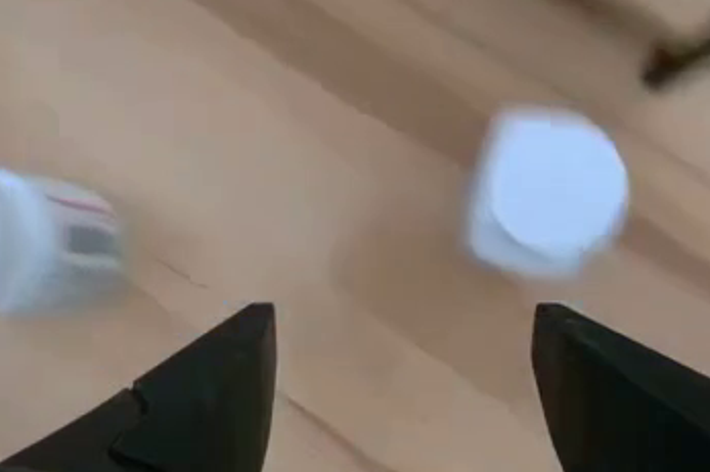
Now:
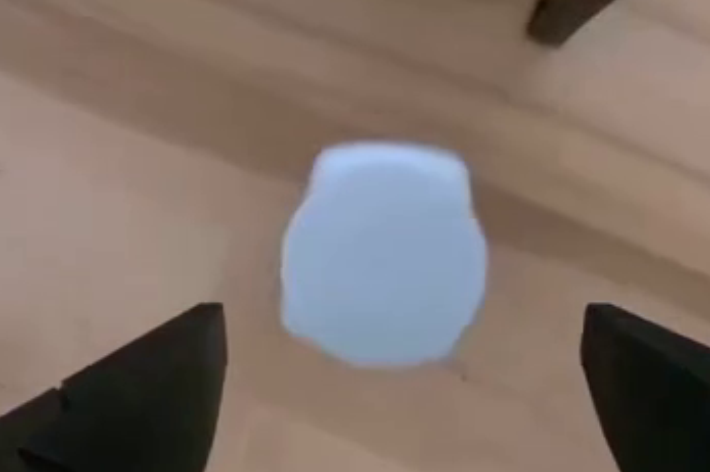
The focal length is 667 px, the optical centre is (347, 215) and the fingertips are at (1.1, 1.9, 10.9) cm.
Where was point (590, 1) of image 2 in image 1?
[700, 65]
